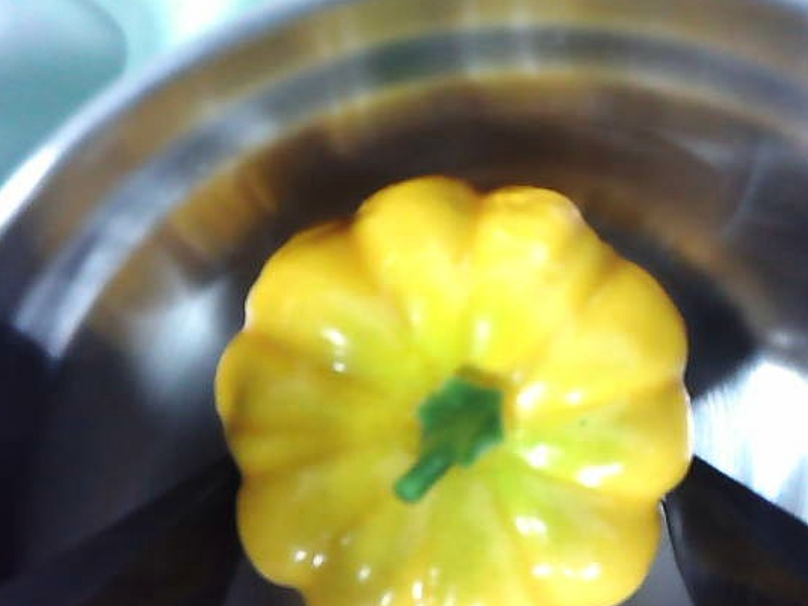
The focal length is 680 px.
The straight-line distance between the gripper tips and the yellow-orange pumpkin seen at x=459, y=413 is 26 millimeters.
